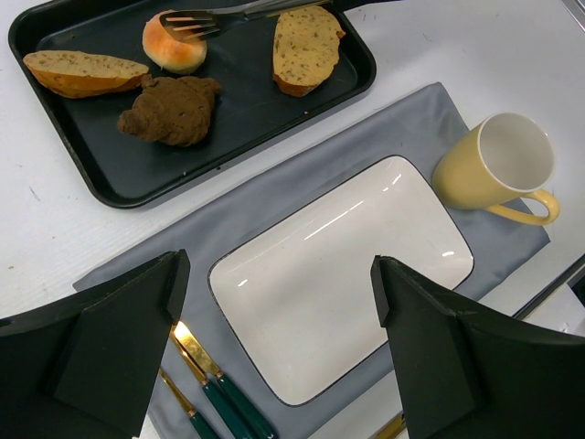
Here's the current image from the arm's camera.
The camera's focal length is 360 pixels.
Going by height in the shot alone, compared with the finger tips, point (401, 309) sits lower.
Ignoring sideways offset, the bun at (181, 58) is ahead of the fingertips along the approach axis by 28.1 centimetres.
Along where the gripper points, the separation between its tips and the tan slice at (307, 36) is 34.3 centimetres.
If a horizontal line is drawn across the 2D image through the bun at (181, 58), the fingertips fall below it.
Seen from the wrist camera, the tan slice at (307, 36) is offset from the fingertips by 2.0 centimetres to the right.
